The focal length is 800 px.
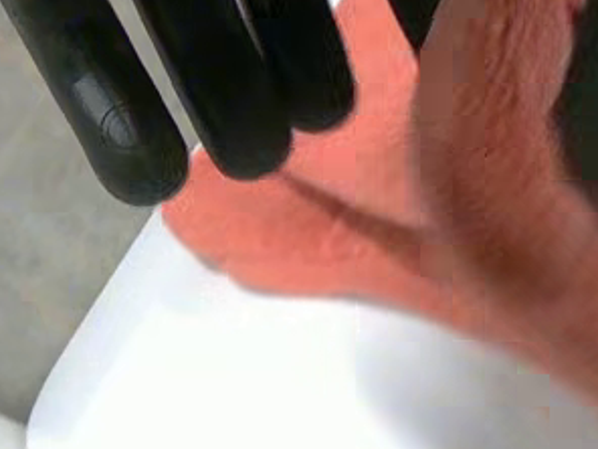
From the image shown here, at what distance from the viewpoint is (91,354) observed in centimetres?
57.8

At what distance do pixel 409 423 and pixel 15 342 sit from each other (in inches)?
19.56

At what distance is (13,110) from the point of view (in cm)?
61.4

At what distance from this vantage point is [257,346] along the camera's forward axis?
344mm

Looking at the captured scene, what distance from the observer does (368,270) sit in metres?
0.30

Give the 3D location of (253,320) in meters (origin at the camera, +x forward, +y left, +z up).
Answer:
(0.362, 0.020, -0.043)

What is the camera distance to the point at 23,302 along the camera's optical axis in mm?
649

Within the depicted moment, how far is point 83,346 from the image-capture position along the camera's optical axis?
0.61 meters

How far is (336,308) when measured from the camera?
0.30m

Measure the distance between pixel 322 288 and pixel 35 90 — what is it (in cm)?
38.4

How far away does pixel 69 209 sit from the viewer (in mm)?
643

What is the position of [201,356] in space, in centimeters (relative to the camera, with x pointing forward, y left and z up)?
(39.6, 4.7, -6.4)

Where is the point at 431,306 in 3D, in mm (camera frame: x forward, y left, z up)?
(251, -42, -26)

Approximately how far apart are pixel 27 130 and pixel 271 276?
0.34m

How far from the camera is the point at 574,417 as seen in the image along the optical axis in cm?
18.1
